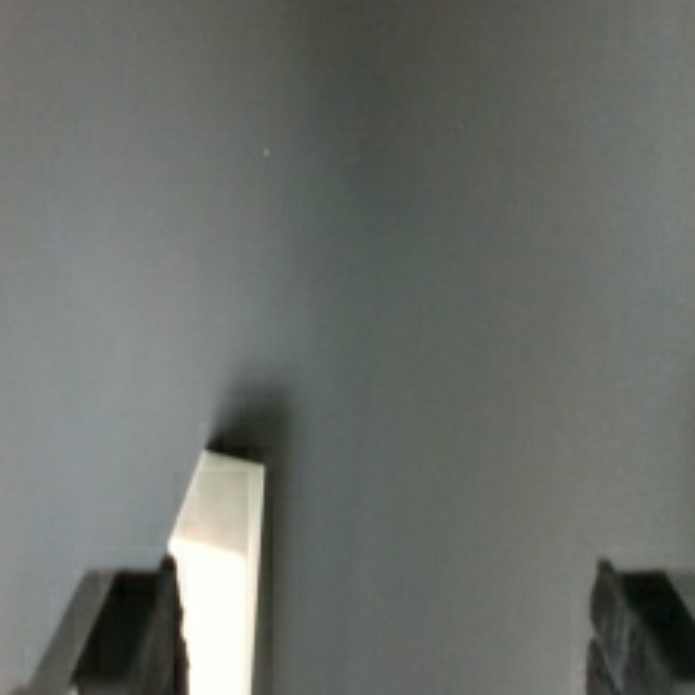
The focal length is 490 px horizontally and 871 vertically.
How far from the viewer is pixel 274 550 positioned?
0.560ft

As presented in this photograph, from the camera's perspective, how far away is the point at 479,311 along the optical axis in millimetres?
153

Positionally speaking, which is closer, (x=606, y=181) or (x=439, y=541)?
(x=606, y=181)

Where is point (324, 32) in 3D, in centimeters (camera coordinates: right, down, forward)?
(-0.8, -4.9, 13.8)

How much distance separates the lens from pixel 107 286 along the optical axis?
15.3cm

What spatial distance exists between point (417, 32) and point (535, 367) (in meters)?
0.07

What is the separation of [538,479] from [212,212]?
0.12m

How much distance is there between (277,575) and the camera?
0.566ft

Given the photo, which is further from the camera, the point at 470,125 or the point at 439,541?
the point at 439,541

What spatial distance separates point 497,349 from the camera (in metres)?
0.15

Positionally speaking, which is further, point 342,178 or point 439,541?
point 439,541

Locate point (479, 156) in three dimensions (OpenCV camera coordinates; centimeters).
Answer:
(3.7, -3.1, 14.3)

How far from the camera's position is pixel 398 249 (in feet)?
0.49

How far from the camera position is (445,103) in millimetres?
141

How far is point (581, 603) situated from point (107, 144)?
0.578 ft

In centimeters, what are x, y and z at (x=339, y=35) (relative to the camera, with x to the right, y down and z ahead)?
(-0.4, -4.8, 13.8)

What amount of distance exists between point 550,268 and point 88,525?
0.16m

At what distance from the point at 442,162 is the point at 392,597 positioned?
86mm

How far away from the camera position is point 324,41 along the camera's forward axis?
0.453ft

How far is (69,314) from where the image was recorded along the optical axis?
0.509ft

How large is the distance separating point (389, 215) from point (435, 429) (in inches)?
1.70
